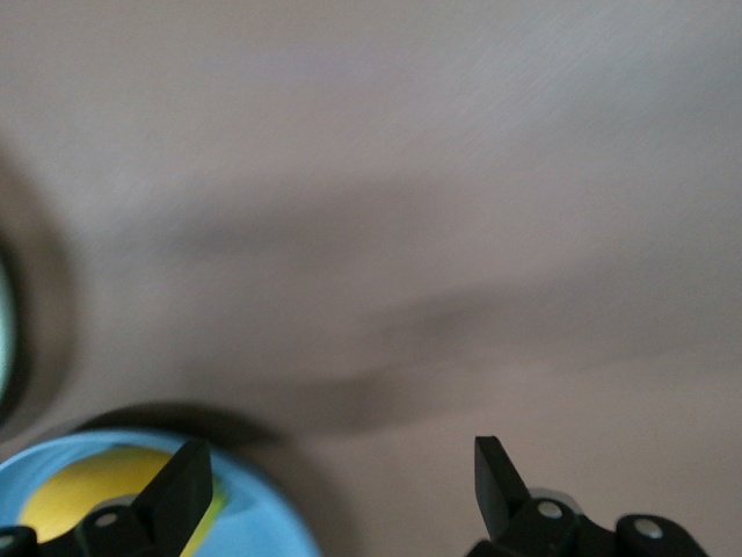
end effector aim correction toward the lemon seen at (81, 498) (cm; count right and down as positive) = [-12.4, +4.5]
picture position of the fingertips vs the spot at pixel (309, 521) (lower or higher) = higher
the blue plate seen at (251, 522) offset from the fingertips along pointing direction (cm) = 7.8
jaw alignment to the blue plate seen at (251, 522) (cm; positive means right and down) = [-5.8, +8.6]
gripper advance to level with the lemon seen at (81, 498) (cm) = 3.7
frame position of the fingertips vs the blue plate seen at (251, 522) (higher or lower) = higher
